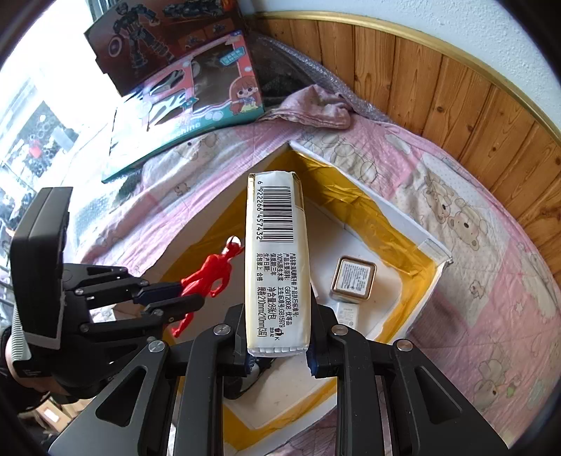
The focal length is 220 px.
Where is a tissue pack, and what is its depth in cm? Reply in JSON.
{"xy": [277, 267], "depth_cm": 7.7}
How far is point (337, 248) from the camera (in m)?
0.304
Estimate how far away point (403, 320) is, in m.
0.171
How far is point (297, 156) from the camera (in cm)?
25.4
